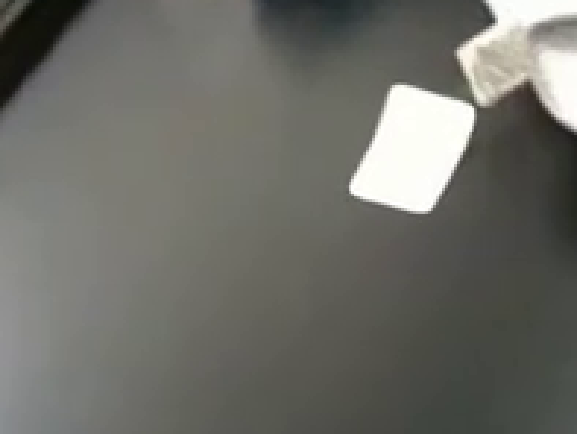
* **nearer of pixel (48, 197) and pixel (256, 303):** Pixel (256, 303)
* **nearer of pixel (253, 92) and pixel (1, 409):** Pixel (1, 409)
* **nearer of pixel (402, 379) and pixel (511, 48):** Pixel (402, 379)
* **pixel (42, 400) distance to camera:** 354 millimeters
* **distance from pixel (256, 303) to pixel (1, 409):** 103 millimeters
